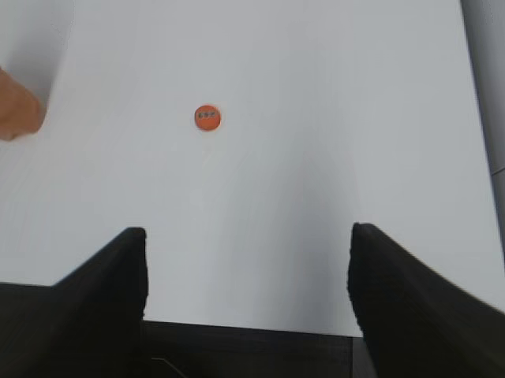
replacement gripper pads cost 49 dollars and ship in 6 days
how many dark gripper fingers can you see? two
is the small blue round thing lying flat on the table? it's orange-red, not blue
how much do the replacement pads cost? 49 dollars
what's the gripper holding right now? it isn't holding anything.
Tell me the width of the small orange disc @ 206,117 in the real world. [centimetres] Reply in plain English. 3.1 cm wide.
